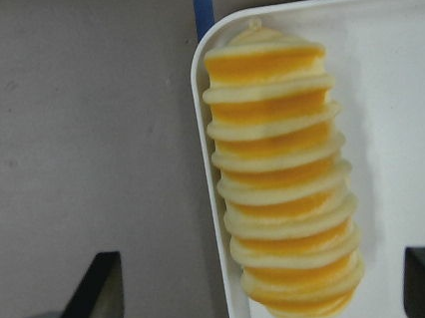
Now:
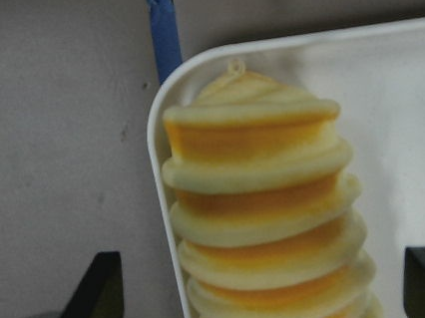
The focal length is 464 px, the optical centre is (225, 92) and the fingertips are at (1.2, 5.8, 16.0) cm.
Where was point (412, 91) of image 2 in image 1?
[376, 43]
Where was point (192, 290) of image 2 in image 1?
[221, 186]
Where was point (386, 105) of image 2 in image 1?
[358, 53]
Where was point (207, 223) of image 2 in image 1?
[236, 125]
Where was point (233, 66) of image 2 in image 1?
[253, 23]
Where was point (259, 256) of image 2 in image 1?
[272, 147]
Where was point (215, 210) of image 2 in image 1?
[243, 117]
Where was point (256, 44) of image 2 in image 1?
[269, 8]
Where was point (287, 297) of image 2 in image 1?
[291, 176]
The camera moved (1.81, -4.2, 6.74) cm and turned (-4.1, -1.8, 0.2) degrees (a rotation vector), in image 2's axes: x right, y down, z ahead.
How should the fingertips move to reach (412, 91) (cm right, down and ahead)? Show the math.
Match in image 1: (376, 43)
Lens distortion: small
With the camera's turn undone = (376, 43) rotated by (4.1, 1.8, -0.2) degrees = (394, 8)
Disparity in y = 8 - 91 = -83 px
Pixels from centre = 8 - 92 = -84 px
Depth = (focal length * move down - pixels from centre * move ahead) / disparity = (464 * (-4.2) - (-84) * 6.74) / (-83) = (-1948.8 - (-566.16)) / (-83) = -1382.64 / (-83) = 16.7 cm
Right of the camera = (x - centre x) * depth / focal length = (412 - 225) * 16.7 / 464 = 6.7 cm
Down from the camera = (y - centre y) * depth / focal length = (91 - 92) * 16.7 / 464 = 0.0 cm
Offset = (right, down, depth) - fingertips = (6.7, 0.0, 16.7) - (1.2, 5.8, 16.0) = (5.5, -5.8, 0.7) cm
Between the fingers? no
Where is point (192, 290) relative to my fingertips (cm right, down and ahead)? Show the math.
Match in image 1: (221, 186)
Lens distortion: small
With the camera's turn undone = (221, 186) rotated by (4.1, 1.8, -0.2) degrees = (236, 152)
Disparity in y = 152 - 290 = -138 px
Pixels from centre = 152 - 92 = 60 px
Depth = (focal length * move down - pixels from centre * move ahead) / disparity = (464 * (-4.2) - 60 * 6.74) / (-138) = (-1948.8 - 404.4) / (-138) = -2353.2 / (-138) = 17.1 cm
Right of the camera = (x - centre x) * depth / focal length = (192 - 225) * 17.1 / 464 = -1.2 cm
Down from the camera = (y - centre y) * depth / focal length = (290 - 92) * 17.1 / 464 = 7.3 cm
Offset = (right, down, depth) - fingertips = (-1.2, 7.3, 17.1) - (1.2, 5.8, 16.0) = (-2.4, 1.5, 1.1) cm
Between the fingers? maybe
